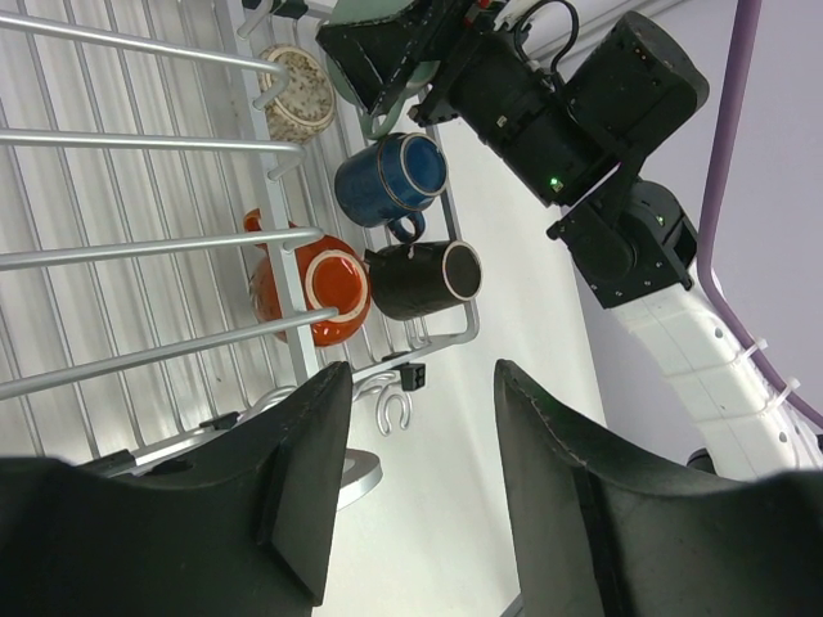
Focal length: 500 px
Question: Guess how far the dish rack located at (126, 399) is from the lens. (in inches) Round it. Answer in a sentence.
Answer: The dish rack located at (126, 399) appears at a camera distance of 13 inches.

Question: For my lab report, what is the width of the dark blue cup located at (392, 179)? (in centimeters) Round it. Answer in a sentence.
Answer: In reality, the dark blue cup located at (392, 179) is 8 centimeters wide.

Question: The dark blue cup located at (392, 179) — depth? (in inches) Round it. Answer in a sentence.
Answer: The depth of the dark blue cup located at (392, 179) is 15 inches.

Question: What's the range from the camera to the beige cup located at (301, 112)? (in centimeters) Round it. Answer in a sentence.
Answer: The camera sees the beige cup located at (301, 112) at a depth of 36 centimeters.

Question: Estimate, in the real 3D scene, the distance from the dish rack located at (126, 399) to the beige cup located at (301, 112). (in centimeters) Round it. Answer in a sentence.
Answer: The actual distance between the dish rack located at (126, 399) and the beige cup located at (301, 112) is close to 23 centimeters.

